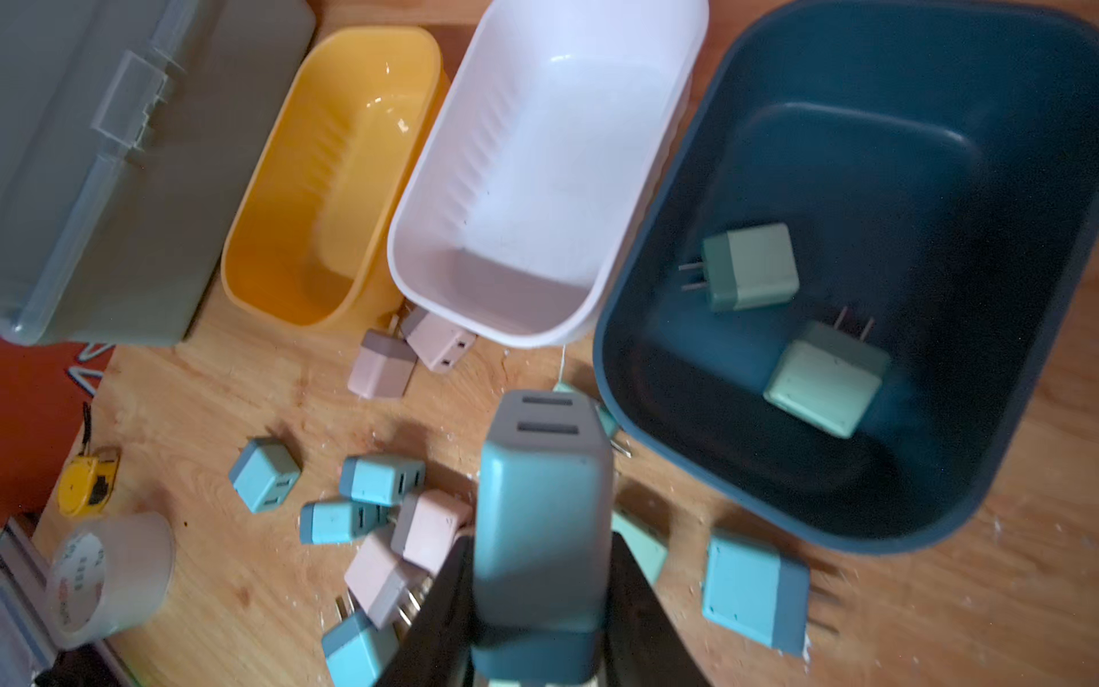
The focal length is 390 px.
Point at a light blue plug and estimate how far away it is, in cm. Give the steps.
Pixel: (265, 473)
Edge pixels: (245, 446), (283, 501)
Span in the image = √((283 - 245)² + (501 - 446)²) = 67 px
True span ≈ 5.4 cm
Depth = focal length · true span / span in the image = 390 · 5.4 / 67 = 31.4 cm
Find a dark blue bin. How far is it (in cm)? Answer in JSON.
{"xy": [898, 127], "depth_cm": 23.6}
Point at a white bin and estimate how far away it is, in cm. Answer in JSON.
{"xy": [532, 182], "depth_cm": 31.9}
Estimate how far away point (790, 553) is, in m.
0.216
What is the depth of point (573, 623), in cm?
7.2
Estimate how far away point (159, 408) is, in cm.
42.7
